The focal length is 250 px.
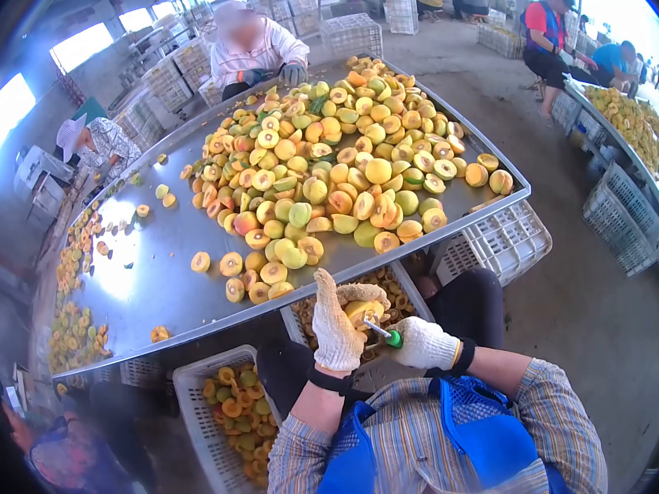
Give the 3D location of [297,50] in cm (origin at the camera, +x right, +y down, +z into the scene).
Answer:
(-16.8, -93.1, 92.4)

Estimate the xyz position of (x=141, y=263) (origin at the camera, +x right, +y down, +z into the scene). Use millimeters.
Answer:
(-702, 61, 748)

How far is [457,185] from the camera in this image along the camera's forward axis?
62.3 cm

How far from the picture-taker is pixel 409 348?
345 mm

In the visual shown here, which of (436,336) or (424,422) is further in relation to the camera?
(436,336)

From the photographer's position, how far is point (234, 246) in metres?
0.655

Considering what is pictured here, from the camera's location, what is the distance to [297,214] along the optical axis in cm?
57.1

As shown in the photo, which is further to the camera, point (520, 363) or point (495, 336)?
point (495, 336)

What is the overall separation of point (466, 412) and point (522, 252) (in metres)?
0.491

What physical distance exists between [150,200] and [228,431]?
0.989 metres

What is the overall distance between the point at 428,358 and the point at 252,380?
0.613 m

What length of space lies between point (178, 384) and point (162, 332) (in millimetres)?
215

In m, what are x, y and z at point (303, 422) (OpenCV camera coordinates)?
(-0.039, 0.244, 0.289)

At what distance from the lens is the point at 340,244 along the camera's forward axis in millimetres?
639

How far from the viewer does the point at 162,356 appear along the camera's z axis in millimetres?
947

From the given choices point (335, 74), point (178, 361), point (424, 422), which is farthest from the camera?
point (335, 74)

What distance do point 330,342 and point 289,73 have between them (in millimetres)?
1006

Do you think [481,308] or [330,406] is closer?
[330,406]

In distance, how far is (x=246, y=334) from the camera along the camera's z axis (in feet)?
2.959

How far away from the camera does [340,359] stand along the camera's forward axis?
31.4 centimetres

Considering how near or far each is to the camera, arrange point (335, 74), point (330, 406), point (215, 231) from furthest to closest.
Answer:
point (335, 74)
point (215, 231)
point (330, 406)

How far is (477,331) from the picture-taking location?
0.402 m

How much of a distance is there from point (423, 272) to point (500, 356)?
0.599 meters
